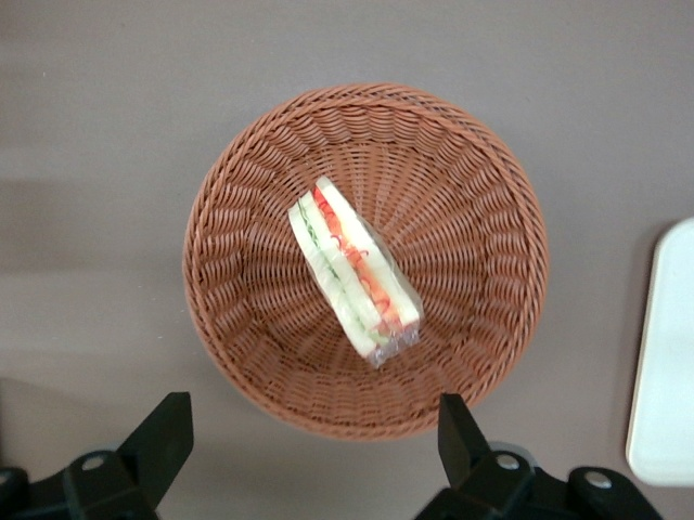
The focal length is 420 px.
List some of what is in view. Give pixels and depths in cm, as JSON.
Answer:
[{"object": "sandwich", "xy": [352, 272], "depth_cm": 28.8}]

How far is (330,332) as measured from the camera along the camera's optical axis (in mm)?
389

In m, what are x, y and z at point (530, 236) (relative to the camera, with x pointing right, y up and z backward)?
(0.140, 0.022, -0.325)

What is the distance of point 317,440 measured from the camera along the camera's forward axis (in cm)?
42.7

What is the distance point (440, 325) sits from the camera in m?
0.387

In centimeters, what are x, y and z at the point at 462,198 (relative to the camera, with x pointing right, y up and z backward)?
(9.9, 5.9, -36.9)

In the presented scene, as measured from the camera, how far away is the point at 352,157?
36.3 centimetres

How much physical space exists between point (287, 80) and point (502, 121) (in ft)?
0.625

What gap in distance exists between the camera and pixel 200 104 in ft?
1.204

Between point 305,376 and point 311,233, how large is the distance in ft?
0.476

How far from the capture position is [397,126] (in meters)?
0.337

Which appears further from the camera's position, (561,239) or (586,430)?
(586,430)

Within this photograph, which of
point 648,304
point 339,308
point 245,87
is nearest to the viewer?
point 339,308

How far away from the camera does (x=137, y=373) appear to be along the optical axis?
0.416 meters

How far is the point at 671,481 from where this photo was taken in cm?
42.4

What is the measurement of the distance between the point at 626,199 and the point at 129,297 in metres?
0.471

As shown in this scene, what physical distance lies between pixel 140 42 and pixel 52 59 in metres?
0.078

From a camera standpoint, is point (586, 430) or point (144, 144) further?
point (586, 430)
